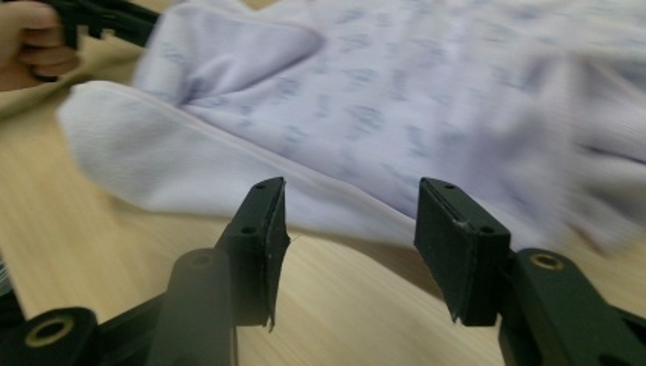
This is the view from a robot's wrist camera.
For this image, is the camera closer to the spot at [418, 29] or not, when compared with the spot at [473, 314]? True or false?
False
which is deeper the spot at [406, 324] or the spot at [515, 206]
The spot at [515, 206]
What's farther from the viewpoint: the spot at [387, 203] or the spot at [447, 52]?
The spot at [447, 52]
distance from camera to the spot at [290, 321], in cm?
16 centimetres
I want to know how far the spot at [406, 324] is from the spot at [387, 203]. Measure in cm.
7 centimetres
